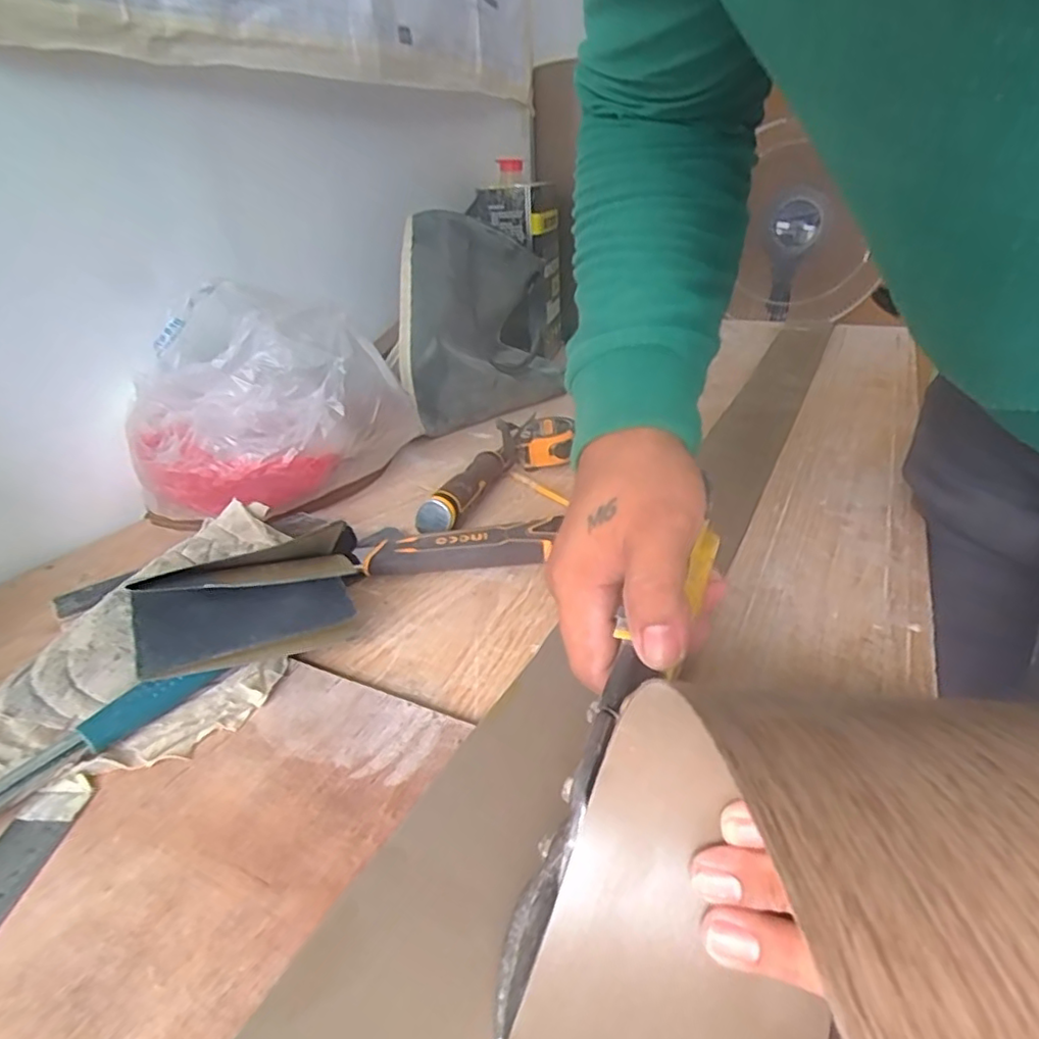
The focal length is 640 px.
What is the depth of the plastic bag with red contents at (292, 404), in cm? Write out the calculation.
Edges: (125, 418), (419, 420)
Actual span: about 25.1 cm
Apparent span = sqrt((419 - 125)^2 + (420 - 418)^2) = 294 px
Depth = focal length * actual span / apparent span = 640 * 25.1 / 294 = 54.6 cm
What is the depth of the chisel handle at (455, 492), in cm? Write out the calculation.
Edges: (500, 453), (420, 533)
Actual span: about 9.7 cm
Apparent span = sqrt((500 - 420)^2 + (533 - 453)^2) = 113 px
Depth = focal length * actual span / apparent span = 640 * 9.7 / 113 = 54.9 cm
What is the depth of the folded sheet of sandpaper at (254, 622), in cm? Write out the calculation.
Edges: (132, 635), (354, 622)
Actual span: about 12.4 cm
Apparent span = sqrt((354 - 132)^2 + (635 - 622)^2) = 222 px
Depth = focal length * actual span / apparent span = 640 * 12.4 / 222 = 35.7 cm
